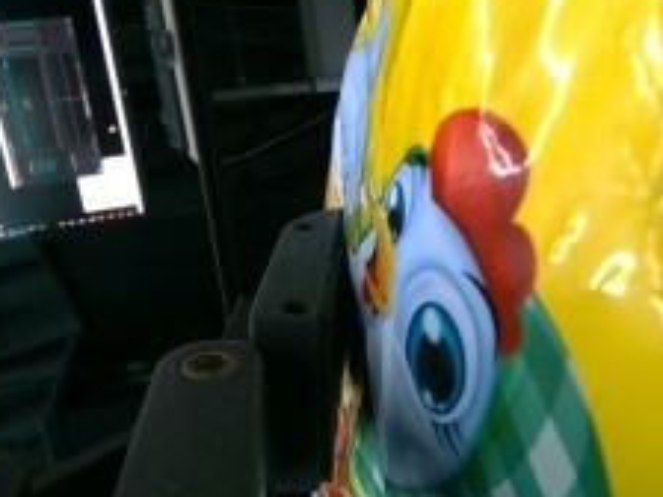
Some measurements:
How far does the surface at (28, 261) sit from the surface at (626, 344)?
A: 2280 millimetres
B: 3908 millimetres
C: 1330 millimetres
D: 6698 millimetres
A
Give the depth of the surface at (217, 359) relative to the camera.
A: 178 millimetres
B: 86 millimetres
B
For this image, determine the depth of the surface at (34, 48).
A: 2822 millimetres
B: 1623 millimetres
B
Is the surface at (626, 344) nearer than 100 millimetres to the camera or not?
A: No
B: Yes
B
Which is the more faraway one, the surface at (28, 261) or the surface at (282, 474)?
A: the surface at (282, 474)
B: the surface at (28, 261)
B
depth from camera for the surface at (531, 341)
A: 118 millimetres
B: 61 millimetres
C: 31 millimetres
B
